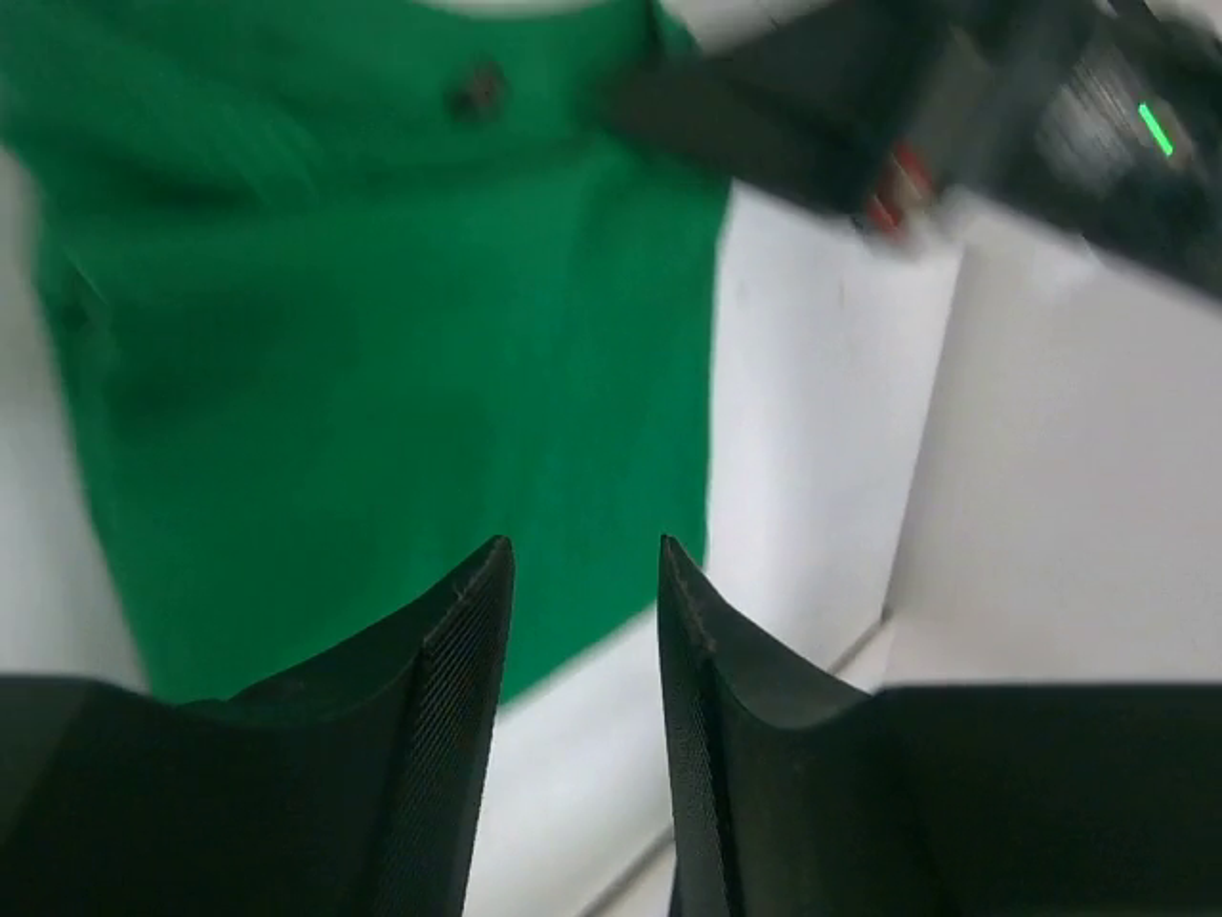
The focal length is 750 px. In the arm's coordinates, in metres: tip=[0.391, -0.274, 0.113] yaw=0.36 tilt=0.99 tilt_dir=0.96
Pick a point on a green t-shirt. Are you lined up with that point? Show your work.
Green t-shirt: pixel (379, 314)
Going straight down, the gripper lands at: (326, 446)
Error right in the picture ≈ 0.019 m
Error up in the picture ≈ 0.033 m
Picture right, in the arm's axes = (cos(yaw), sin(yaw)) = (cos(0.36), sin(0.36)) = (0.936, 0.352)
Picture up, in the arm's axes = (-sin(yaw), cos(yaw)) = (-0.352, 0.936)
Move = error right × picture right + error up × picture up = 0.019 × (0.936, 0.352) + 0.033 × (-0.352, 0.936) = (0.006, 0.038) m
Goal = tip + move = (0.391, -0.274) + (0.006, 0.038) = (0.397, -0.236) m
Length of the move = √(0.006² + 0.038²) = 0.038 m
Lined up (within 0.02 m)? 0.038 ≥ 0.02, so no
